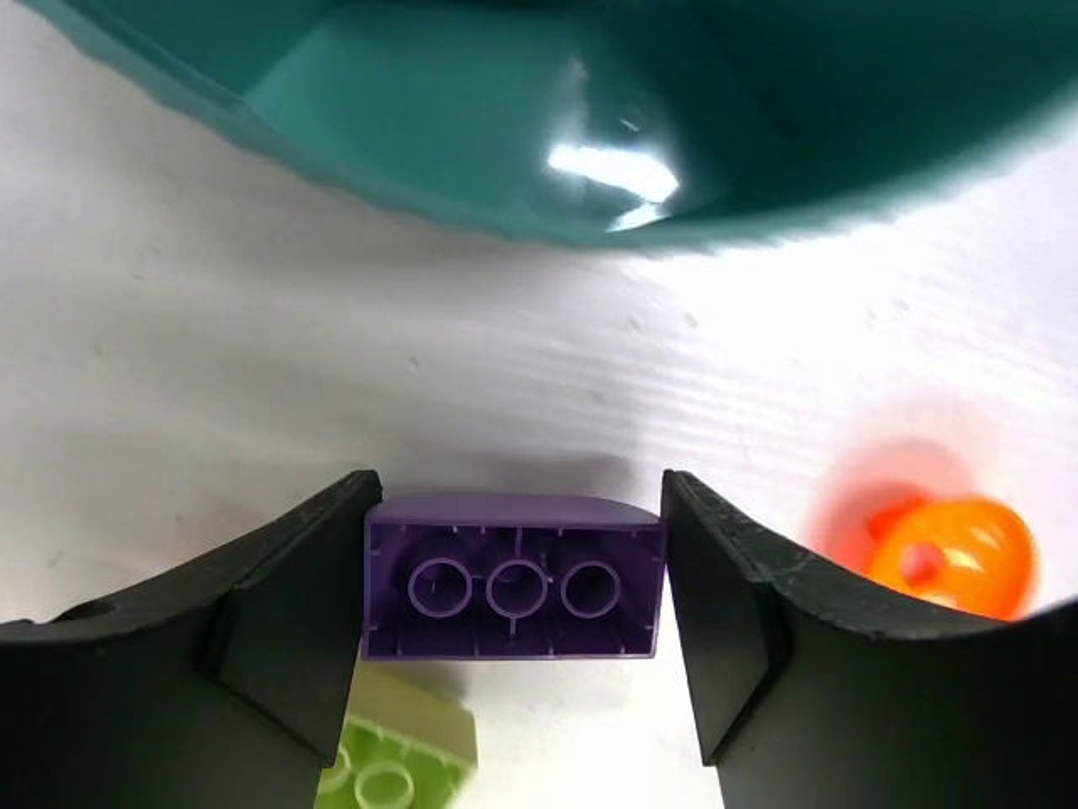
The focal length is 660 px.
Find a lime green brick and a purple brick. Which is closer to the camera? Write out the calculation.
Lime green brick: at (406, 754), depth ≈ 15.0 cm
Purple brick: at (489, 577), depth ≈ 13.0 cm
Comparison: 13.0 < 15.0
Closer: purple brick
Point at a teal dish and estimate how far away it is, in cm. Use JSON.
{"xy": [590, 122], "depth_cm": 14.2}
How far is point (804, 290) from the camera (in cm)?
16.1
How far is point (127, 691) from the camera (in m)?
0.06
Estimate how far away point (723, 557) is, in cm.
9.7
